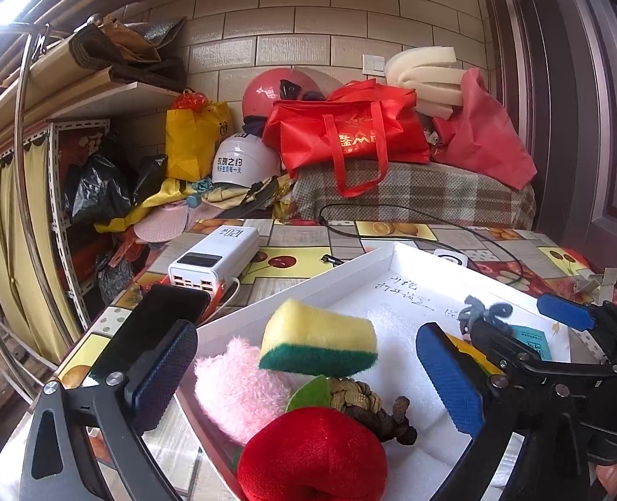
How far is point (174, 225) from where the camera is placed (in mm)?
642

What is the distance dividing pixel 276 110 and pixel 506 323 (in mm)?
624

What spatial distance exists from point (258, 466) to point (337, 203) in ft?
1.786

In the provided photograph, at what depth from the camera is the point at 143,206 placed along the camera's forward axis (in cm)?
66.4

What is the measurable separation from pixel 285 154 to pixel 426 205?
37.5 cm

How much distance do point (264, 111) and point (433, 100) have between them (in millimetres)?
486

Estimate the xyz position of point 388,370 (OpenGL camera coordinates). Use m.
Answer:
(0.064, -0.096, -0.190)

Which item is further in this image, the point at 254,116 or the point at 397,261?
the point at 254,116

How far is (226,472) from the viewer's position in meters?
0.090

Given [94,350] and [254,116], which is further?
[254,116]

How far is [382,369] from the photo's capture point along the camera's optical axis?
0.192 metres

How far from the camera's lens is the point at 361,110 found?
56.1 cm

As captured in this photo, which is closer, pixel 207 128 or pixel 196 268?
pixel 196 268

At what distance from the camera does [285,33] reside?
72.2 centimetres

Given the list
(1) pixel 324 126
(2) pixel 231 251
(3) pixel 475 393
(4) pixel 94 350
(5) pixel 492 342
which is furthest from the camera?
(1) pixel 324 126

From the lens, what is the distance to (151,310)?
0.217 metres

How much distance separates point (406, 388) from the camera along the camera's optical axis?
0.172 metres

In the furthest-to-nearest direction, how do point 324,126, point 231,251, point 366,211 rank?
point 366,211, point 324,126, point 231,251

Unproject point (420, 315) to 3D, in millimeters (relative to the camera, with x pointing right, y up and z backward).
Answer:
(118, -68, -255)

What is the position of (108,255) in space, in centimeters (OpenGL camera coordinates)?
(-68.0, -1.5, -71.4)

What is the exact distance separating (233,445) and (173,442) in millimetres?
47

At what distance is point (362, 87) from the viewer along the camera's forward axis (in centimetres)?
58.7

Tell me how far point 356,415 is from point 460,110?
0.826 metres
